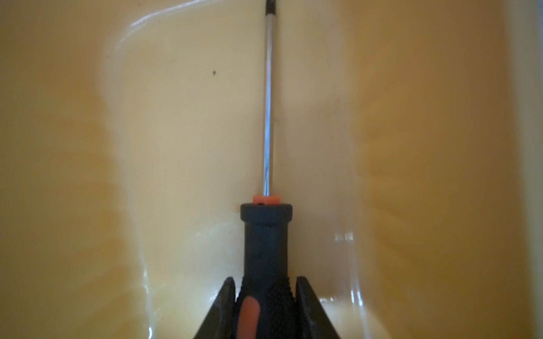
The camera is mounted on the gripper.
**Move the end effector until it points at the screwdriver @ (266, 234) — how far in each direction, sideways and vertical? Report lengths in millimetres.**
right 1 mm and up 27 mm

**I want to know how far the screwdriver @ (266, 234) is from the camera. Report lengths in millimetres.**
~85 mm

